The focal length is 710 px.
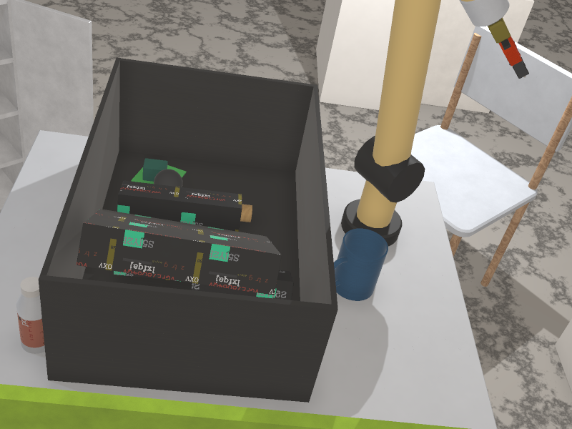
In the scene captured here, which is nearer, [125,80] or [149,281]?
[149,281]

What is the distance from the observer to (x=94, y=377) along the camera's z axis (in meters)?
1.06

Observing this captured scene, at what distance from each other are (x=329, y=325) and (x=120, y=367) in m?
0.32

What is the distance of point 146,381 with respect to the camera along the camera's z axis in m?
1.07

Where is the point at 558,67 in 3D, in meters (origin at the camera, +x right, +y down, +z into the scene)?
(0.810, -0.438, 2.102)

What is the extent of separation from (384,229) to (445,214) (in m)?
0.77

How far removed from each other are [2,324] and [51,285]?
0.843 feet

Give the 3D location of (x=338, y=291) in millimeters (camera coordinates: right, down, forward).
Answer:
(96, 141, 1294)

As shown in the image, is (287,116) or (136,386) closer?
(136,386)

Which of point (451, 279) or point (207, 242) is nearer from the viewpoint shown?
point (207, 242)

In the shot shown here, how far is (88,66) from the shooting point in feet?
6.85

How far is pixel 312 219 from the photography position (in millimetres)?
1236

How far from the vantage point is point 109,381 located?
1.07m

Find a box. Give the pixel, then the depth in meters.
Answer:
(179, 252), 0.997 meters

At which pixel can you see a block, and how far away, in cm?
(153, 168), 142.4 cm

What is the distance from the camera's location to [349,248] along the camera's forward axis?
51.52 inches

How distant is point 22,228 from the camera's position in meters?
1.29

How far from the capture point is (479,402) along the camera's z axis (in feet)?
3.81

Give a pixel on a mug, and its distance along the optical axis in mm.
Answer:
[358, 269], 1241 mm

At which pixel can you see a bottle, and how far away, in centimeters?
(30, 317), 103.9 centimeters

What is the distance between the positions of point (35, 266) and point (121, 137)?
1.223 feet
